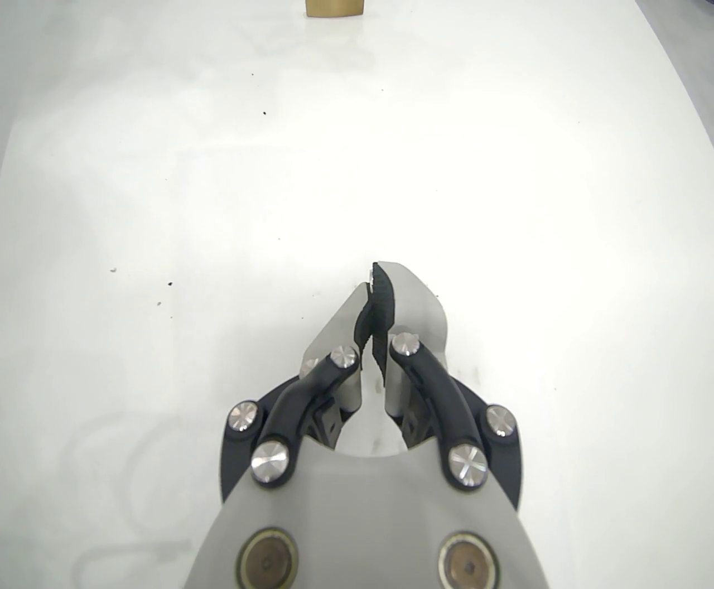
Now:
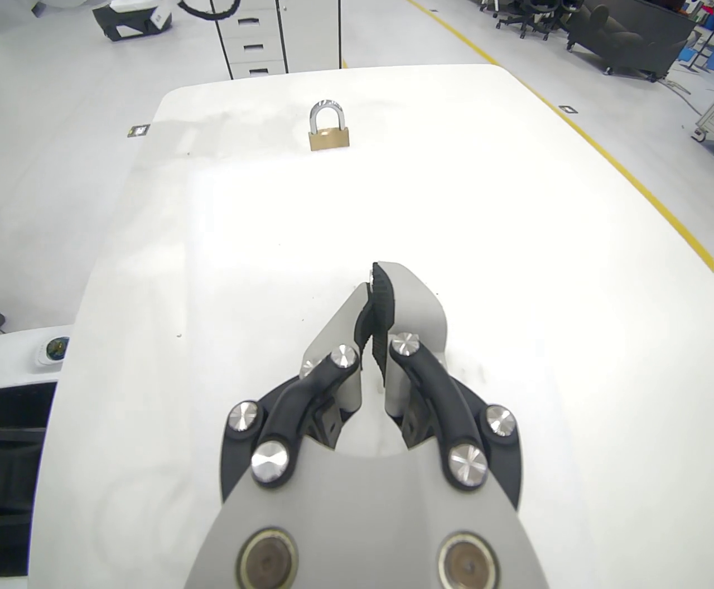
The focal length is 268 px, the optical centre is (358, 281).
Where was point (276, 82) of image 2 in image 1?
out of view
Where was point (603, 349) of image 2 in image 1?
[635, 341]
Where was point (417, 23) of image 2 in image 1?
out of view
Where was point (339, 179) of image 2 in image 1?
[346, 49]
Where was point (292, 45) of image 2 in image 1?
out of view
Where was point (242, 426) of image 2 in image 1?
on the gripper
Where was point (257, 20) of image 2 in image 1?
out of view
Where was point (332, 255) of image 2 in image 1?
[324, 172]
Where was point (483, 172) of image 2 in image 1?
[548, 72]
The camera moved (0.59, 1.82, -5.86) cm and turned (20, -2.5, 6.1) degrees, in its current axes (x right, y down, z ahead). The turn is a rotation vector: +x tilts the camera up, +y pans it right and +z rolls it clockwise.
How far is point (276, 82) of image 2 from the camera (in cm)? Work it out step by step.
Same point in image 1: out of view, so can't triangulate
Depth: about 43.8 cm
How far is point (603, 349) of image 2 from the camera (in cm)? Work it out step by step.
Same point in image 1: (635, 341)
Lens distortion: too large to triangulate
Depth: about 19.1 cm
